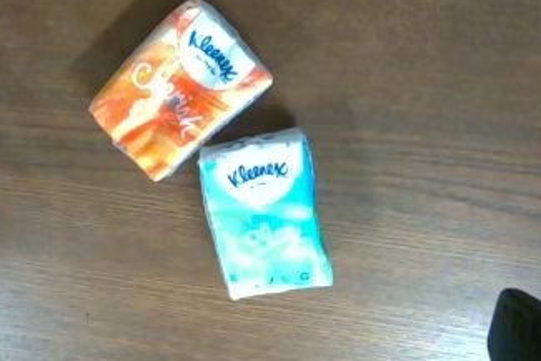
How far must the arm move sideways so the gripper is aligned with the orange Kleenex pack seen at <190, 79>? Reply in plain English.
For the orange Kleenex pack seen at <190, 79>: 17 mm to the left.
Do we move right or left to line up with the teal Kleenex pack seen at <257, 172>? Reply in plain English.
From what I can see, right.
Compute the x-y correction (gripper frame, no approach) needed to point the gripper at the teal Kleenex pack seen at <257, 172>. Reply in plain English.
The alignment correction needed for the teal Kleenex pack seen at <257, 172> in the gripper's own frame is 14 mm to the right and 55 mm down.
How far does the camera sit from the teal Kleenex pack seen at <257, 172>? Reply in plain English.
251 mm.
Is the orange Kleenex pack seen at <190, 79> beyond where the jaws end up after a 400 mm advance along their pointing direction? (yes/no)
No.
